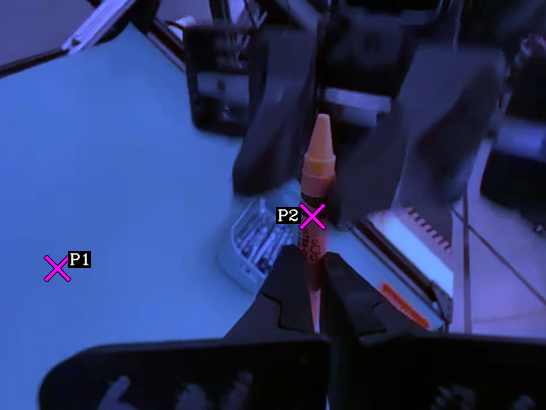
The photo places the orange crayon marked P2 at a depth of 103 mm.
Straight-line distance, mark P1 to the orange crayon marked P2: 345 mm.
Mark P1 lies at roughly 359 mm from the camera.
